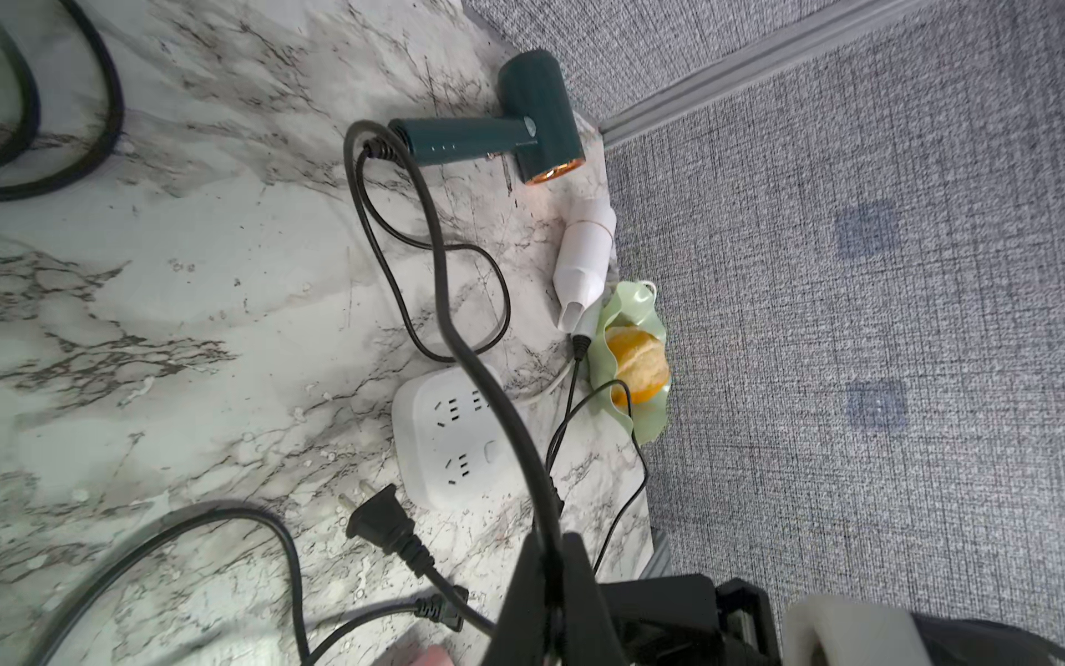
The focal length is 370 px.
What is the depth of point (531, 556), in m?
0.064
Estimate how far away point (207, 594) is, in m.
0.183
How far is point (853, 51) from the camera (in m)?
0.518
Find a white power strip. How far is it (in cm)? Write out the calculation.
Location: (452, 447)
Opposite edges: (425, 375), (470, 503)
Apparent span = sqrt((470 - 425)^2 + (503 - 375)^2) = 136 px
Real span ≈ 10.0 cm
Depth = focal length * real span / apparent span = 370 * 10.0 / 136 = 27.2 cm
